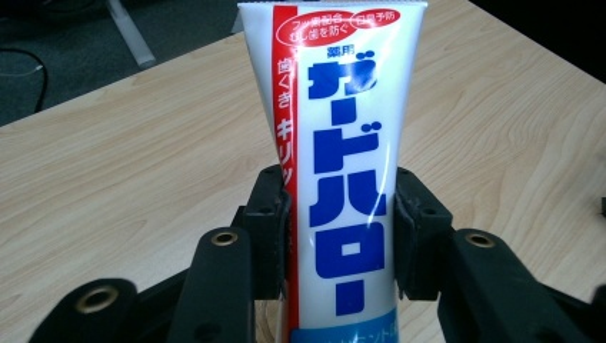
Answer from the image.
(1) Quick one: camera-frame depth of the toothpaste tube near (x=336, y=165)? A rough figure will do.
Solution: 3 inches
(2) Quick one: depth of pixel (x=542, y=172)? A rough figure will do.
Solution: 12 inches
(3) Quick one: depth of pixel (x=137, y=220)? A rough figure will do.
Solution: 10 inches
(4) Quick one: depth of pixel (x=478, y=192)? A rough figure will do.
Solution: 12 inches
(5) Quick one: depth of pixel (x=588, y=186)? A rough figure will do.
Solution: 12 inches
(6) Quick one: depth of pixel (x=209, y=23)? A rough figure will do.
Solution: 54 inches
